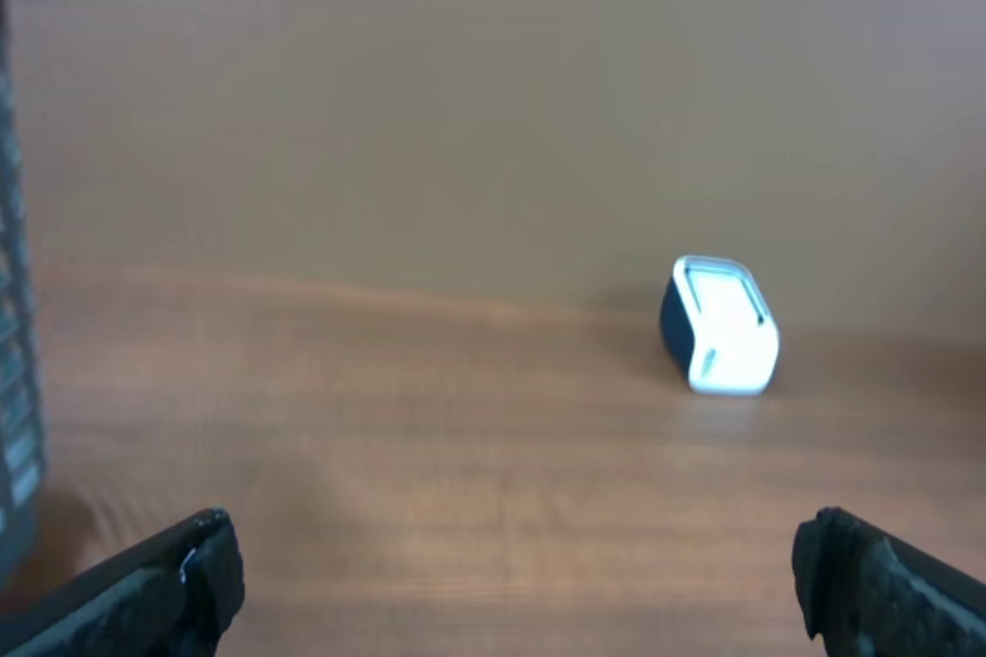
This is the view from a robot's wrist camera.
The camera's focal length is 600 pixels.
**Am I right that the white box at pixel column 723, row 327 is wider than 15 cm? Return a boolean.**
false

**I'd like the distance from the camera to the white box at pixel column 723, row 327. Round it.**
Maybe 55 cm.

